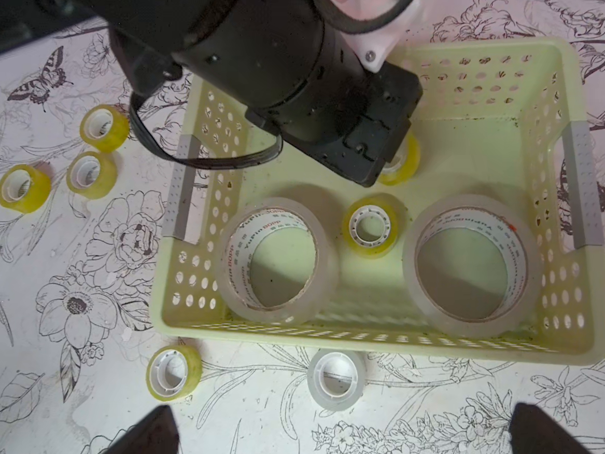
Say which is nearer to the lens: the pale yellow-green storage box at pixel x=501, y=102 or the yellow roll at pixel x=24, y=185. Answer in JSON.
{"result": "pale yellow-green storage box"}
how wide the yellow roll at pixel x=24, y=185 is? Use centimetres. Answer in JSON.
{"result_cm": 5.6}
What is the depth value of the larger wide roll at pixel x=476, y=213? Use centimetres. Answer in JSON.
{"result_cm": 27.4}
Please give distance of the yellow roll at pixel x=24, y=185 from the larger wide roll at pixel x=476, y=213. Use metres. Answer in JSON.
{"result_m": 0.494}
